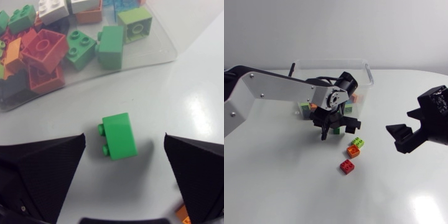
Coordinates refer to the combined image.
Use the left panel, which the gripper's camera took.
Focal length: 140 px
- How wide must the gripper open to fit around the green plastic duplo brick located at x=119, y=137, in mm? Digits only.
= 19
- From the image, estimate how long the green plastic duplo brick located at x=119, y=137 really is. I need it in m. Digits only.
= 0.031
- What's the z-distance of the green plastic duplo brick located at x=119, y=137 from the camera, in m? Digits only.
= 0.095
